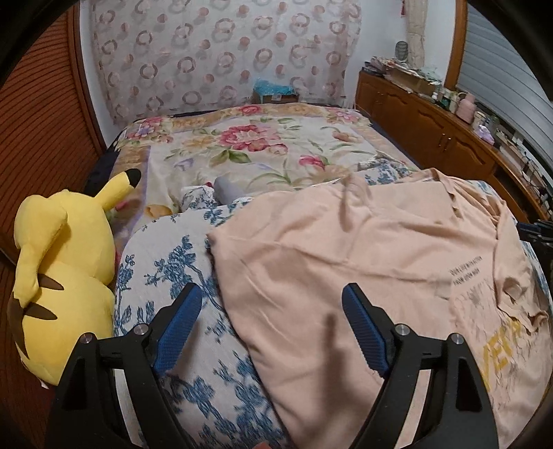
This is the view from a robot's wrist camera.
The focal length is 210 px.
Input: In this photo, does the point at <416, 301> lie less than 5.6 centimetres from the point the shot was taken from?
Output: no
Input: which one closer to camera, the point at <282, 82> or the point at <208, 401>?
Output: the point at <208, 401>
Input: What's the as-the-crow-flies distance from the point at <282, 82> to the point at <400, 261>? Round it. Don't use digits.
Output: one hundred eighty-eight centimetres
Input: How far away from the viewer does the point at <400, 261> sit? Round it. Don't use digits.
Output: sixteen centimetres
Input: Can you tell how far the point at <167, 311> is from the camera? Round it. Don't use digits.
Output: eight centimetres
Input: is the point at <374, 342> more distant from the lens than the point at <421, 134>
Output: no
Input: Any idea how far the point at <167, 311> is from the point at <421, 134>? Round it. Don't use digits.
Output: one hundred seventy-three centimetres
